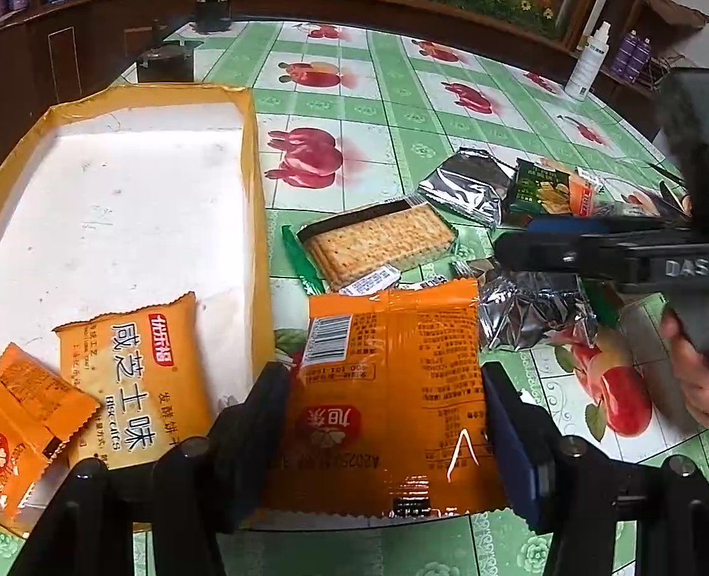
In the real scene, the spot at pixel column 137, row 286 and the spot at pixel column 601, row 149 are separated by 59 cm, point to point.
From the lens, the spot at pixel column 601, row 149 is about 46 cm away.
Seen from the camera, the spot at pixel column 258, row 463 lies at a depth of 8 cm.
